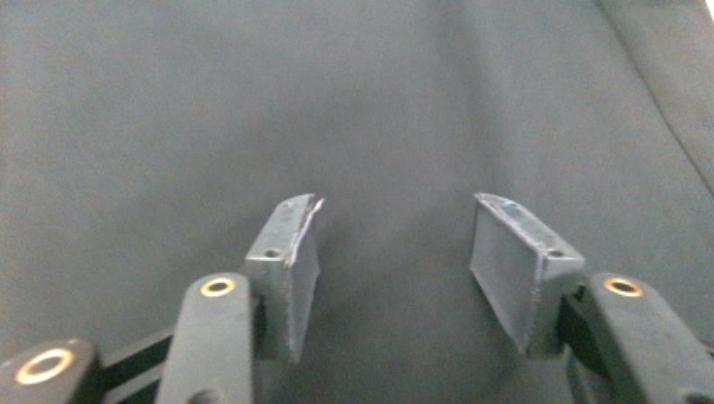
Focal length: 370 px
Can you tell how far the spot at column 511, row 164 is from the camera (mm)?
roughly 163 mm

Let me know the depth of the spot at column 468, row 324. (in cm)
roughly 11.8 cm

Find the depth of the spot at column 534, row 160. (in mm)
roughly 164 mm

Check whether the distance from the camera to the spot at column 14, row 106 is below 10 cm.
no

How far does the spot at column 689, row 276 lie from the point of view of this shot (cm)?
roughly 13.5 cm

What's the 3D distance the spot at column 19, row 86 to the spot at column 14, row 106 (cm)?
roughly 1.1 cm

